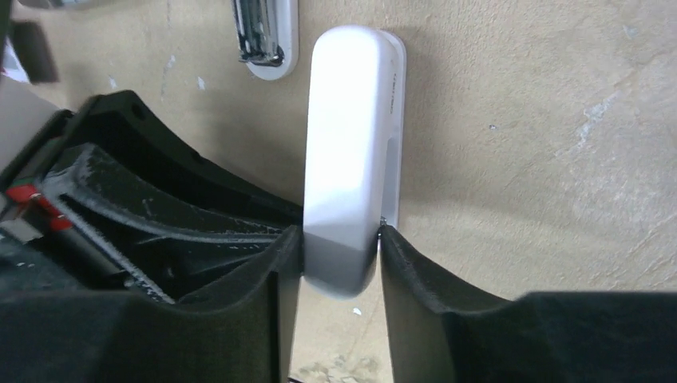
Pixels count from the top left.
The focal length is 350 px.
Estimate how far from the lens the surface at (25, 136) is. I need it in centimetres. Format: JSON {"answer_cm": 12.2}
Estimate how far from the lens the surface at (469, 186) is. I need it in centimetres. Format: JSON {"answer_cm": 16.0}
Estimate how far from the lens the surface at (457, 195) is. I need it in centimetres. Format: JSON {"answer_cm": 16.4}
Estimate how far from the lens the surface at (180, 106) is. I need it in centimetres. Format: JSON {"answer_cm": 20.4}
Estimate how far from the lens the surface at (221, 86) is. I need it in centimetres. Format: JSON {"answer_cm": 18.7}
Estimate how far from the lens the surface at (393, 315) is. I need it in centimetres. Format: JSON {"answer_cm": 11.2}
